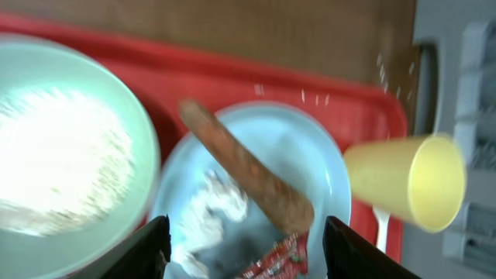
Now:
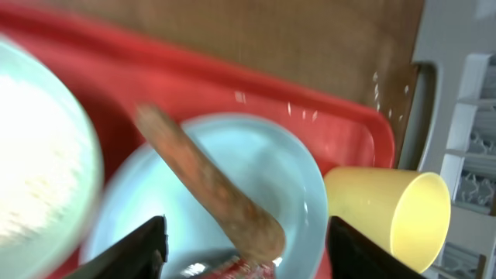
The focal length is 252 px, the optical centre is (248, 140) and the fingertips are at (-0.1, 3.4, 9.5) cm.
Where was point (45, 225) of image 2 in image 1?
[112, 206]
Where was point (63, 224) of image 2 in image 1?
[126, 205]
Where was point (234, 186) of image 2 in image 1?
[263, 164]
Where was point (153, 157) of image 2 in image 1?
[192, 146]
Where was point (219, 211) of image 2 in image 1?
[253, 187]
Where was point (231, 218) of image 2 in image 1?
[264, 191]
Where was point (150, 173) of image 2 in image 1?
[191, 160]
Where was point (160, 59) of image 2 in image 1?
[190, 62]
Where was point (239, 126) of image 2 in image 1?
[260, 113]
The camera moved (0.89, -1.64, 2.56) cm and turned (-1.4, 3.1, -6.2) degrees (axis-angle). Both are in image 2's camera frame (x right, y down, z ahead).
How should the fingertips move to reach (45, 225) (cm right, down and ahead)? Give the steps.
Match in image 1: (112, 206)
Lens distortion: small
Corrected for the turn = (112, 206) rotated by (1.4, -3.1, 6.2) degrees = (88, 185)
Disparity in x = 88 - 45 = 43 px
Pixels from centre = 88 - 248 = -160 px
Depth = (focal length * move right - pixels from centre * move ahead) / disparity = (252 * 0.89 - (-160) * 2.56) / 43 = (224.28 - (-409.6)) / 43 = 633.88 / 43 = 14.7 cm
Right of the camera: about -12.0 cm
Down from the camera: about 5.0 cm
Offset = (right, down, depth) - fingertips = (-12.0, 5.0, 14.7) - (-0.1, 3.4, 9.5) = (-11.9, 1.6, 5.2) cm
Would closing now pinch that exact spot? no
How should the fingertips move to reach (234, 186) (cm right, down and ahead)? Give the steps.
Match in image 1: (263, 164)
Lens distortion: small
Corrected for the turn = (263, 164) rotated by (1.4, -3.1, 6.2) degrees = (247, 159)
Disparity in y = 159 - 186 = -27 px
Pixels from centre = 159 - 140 = 19 px
Depth = (focal length * move down - pixels from centre * move ahead) / disparity = (252 * (-1.64) - 19 * 2.56) / (-27) = (-413.28 - 48.64) / (-27) = -461.92 / (-27) = 17.1 cm
Right of the camera = (x - centre x) * depth / focal length = (234 - 248) * 17.1 / 252 = -1.0 cm
Down from the camera = (y - centre y) * depth / focal length = (186 - 140) * 17.1 / 252 = 3.1 cm
Offset = (right, down, depth) - fingertips = (-1.0, 3.1, 17.1) - (-0.1, 3.4, 9.5) = (-0.9, -0.3, 7.6) cm
Would closing now pinch that exact spot? no
